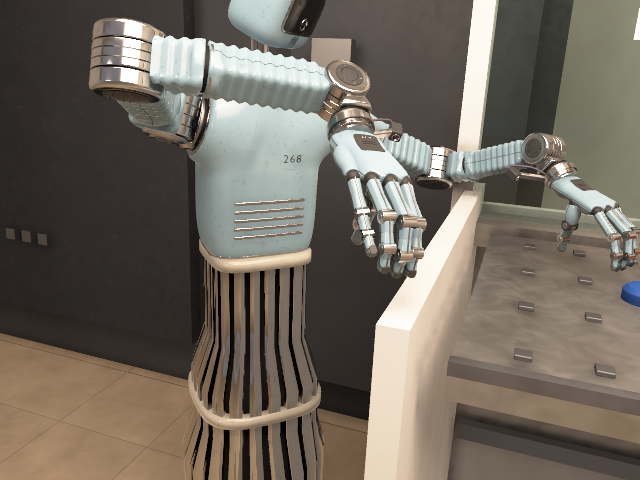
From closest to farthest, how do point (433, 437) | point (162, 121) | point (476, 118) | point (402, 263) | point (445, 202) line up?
point (402, 263)
point (162, 121)
point (433, 437)
point (476, 118)
point (445, 202)

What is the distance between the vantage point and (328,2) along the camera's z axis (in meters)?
1.82

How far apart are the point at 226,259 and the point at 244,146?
238mm

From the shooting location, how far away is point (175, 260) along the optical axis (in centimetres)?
227.2

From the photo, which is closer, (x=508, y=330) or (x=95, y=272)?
(x=508, y=330)

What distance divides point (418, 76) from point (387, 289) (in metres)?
0.72

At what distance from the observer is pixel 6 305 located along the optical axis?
109.57 inches

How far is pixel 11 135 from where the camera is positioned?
94.51 inches

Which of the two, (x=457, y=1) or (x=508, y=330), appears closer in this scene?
(x=508, y=330)

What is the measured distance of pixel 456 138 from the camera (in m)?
1.79

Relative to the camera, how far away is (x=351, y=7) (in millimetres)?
1803

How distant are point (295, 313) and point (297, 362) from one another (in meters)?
0.11

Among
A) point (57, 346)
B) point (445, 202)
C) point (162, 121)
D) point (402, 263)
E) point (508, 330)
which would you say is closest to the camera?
point (402, 263)

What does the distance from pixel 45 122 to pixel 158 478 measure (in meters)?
1.45

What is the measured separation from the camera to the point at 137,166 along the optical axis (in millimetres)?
2219

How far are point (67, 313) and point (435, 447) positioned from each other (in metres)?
1.92

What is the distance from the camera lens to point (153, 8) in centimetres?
202.1

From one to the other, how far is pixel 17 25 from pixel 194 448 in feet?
6.06

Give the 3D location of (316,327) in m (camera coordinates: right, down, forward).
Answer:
(-0.013, 0.329, 2.149)

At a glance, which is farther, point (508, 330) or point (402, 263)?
point (508, 330)

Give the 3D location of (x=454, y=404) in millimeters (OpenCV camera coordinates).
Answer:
(381, 466, 1622)

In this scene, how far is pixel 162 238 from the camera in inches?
89.22

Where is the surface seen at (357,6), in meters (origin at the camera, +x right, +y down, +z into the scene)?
(0.118, -0.732, 1.796)
